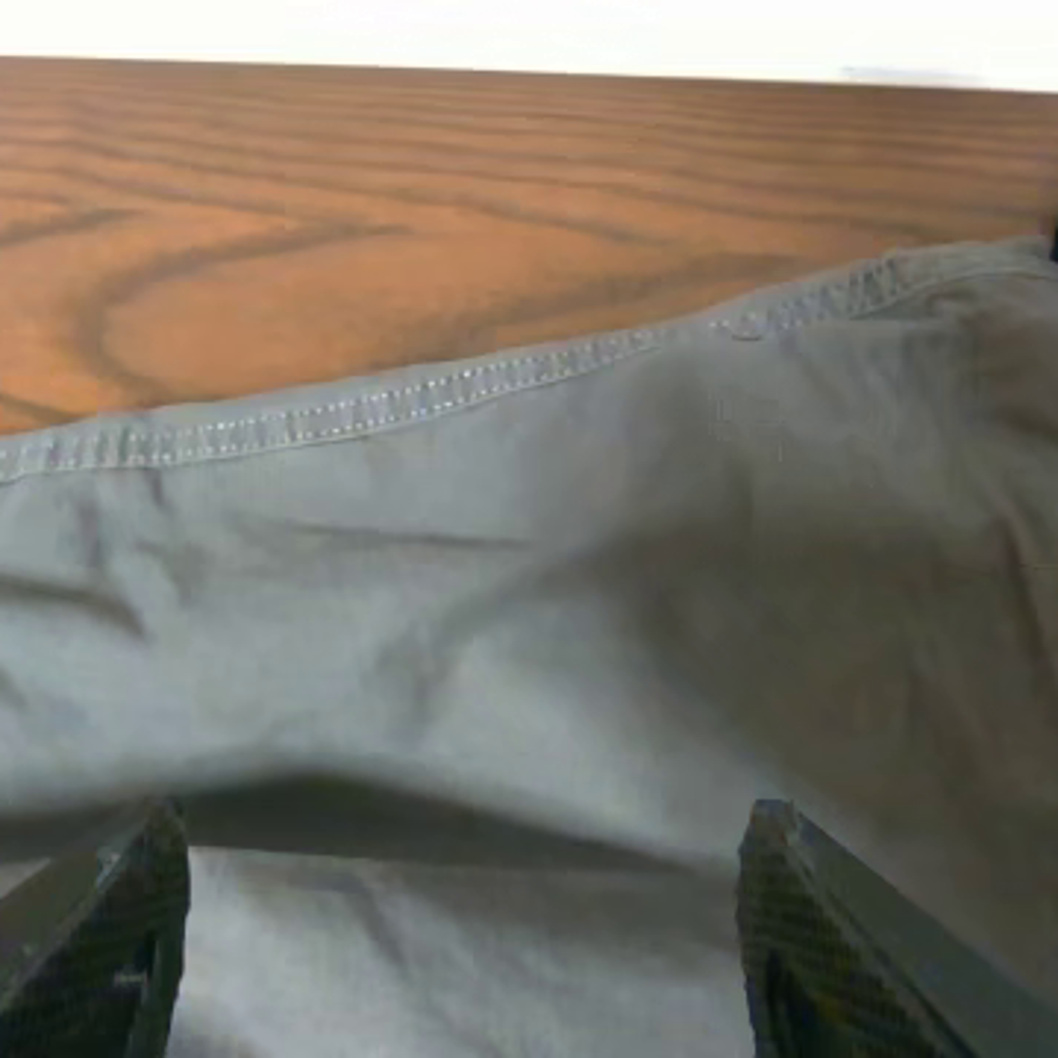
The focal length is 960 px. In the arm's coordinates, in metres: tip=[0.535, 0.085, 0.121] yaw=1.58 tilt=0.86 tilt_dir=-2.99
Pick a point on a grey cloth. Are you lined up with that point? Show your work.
Grey cloth: pixel (483, 612)
Going straight down, the gripper lands at: (560, 913)
Error right in the image ≈ -0.016 m
Error up in the image ≈ 0.069 m
Image right, in the arm's axes = (cos(yaw), sin(yaw)) = (cos(1.58), sin(1.58)) = (-0.009, 1.000)
Image up, in the arm's axes = (-sin(yaw), cos(yaw)) = (-1.000, -0.009)
Move = error right × image right + error up × image up = -0.016 × (-0.009, 1.000) + 0.069 × (-1.000, -0.009) = (-0.069, -0.017) m
New position = tip + move = (0.535, 0.085) + (-0.069, -0.017) = (0.466, 0.068) m
Distance to move = √((-0.069)² + (-0.017)²) = 0.071 m
Lined up (within 0.02 m)? 0.071 ≥ 0.02, so no
